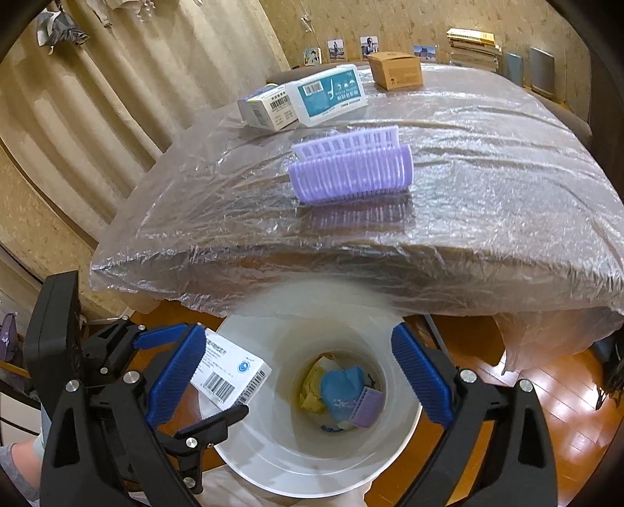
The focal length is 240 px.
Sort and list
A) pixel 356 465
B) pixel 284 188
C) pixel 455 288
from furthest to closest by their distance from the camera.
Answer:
1. pixel 356 465
2. pixel 284 188
3. pixel 455 288

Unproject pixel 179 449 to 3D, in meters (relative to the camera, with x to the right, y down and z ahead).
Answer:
(-0.069, 0.106, 0.094)

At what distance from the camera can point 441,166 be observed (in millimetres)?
140

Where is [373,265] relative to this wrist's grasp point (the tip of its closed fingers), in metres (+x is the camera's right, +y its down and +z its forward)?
(0.040, -0.035, 0.003)

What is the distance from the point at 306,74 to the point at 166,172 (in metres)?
1.322

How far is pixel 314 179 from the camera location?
132 millimetres

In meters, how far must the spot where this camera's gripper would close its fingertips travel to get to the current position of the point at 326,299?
0.036

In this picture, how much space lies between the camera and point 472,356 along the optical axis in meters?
0.614

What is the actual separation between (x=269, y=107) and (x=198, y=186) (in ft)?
0.396

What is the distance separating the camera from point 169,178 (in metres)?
0.296

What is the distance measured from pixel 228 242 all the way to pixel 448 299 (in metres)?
0.151

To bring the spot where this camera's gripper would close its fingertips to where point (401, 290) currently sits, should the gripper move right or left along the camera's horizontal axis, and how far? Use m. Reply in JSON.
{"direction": "right", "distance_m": 0.058}

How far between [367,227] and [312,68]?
149.9 centimetres

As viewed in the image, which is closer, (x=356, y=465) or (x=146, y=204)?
(x=356, y=465)

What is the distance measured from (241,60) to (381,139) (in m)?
1.679

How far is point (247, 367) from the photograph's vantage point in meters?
0.156

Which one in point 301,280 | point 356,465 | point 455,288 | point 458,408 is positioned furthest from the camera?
point 356,465

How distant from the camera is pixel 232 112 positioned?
1.275ft

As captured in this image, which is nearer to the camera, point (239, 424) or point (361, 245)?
point (361, 245)

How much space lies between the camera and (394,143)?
0.120 m

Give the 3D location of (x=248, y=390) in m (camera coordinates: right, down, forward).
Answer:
(-0.036, 0.088, 0.148)

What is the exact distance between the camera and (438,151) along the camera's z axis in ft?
0.491

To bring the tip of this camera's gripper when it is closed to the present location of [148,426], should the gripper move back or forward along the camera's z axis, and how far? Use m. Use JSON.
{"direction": "back", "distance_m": 0.082}

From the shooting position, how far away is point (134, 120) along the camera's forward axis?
0.876 m

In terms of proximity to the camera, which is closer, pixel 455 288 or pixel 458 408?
pixel 458 408

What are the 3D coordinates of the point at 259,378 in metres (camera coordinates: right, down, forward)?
(-0.029, 0.081, 0.156)

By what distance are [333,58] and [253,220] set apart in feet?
5.254
